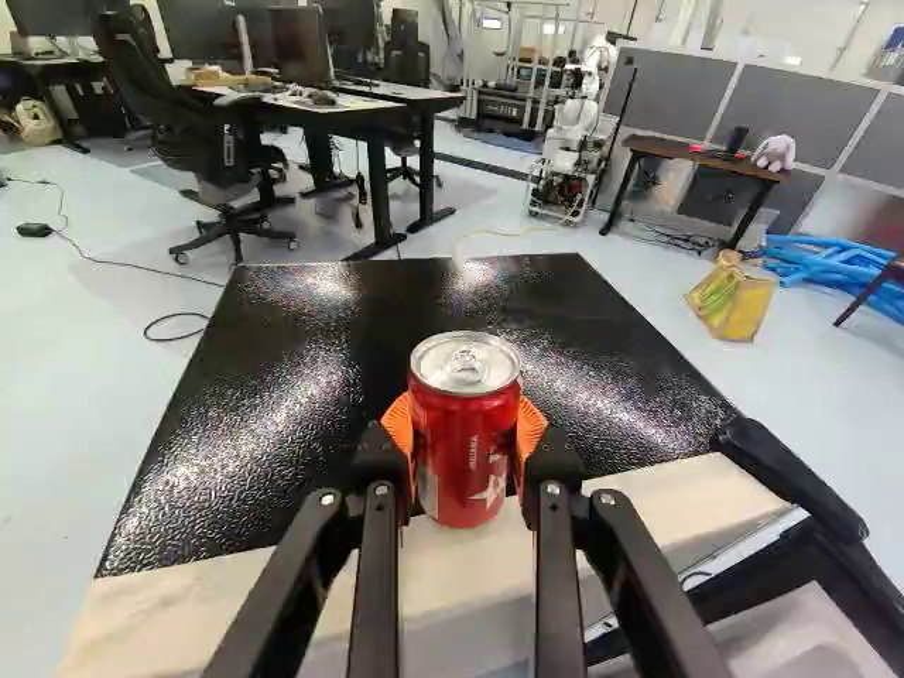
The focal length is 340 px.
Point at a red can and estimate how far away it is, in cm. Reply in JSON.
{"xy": [466, 373], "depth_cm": 16.4}
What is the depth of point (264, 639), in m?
0.08
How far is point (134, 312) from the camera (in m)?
1.50
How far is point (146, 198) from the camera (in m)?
2.44
